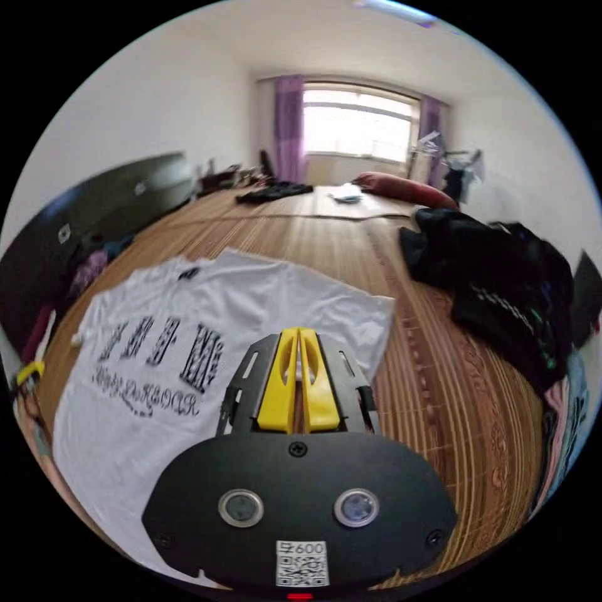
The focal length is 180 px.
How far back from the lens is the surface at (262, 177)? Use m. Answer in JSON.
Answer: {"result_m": 3.105}
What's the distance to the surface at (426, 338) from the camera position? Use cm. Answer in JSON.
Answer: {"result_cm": 33.9}
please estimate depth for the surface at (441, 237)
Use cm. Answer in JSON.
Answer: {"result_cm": 41.3}
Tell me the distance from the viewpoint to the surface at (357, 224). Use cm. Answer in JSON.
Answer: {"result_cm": 80.1}
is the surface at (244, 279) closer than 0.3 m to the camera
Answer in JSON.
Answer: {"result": false}
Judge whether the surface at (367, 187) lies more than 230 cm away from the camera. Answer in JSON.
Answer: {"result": false}
